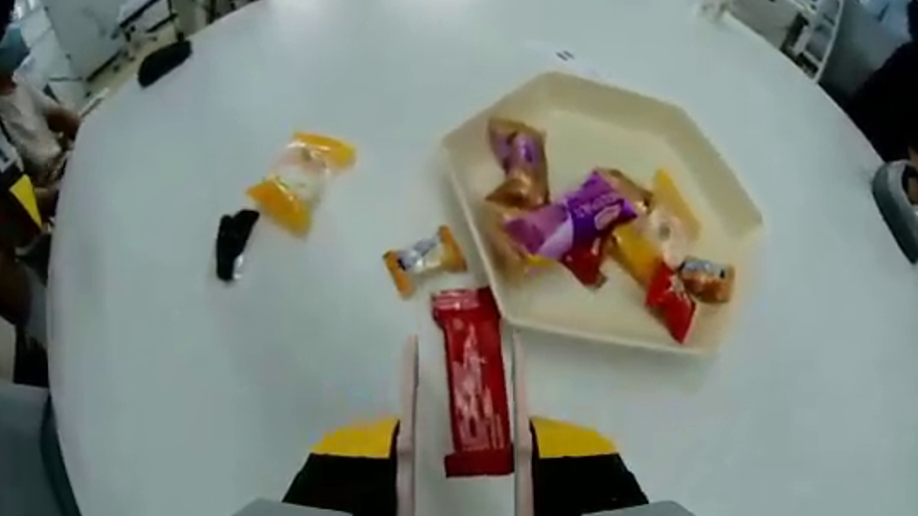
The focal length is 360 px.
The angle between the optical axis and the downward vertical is 28°.
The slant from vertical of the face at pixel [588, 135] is 87°.
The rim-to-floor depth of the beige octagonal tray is 2.6 centimetres.
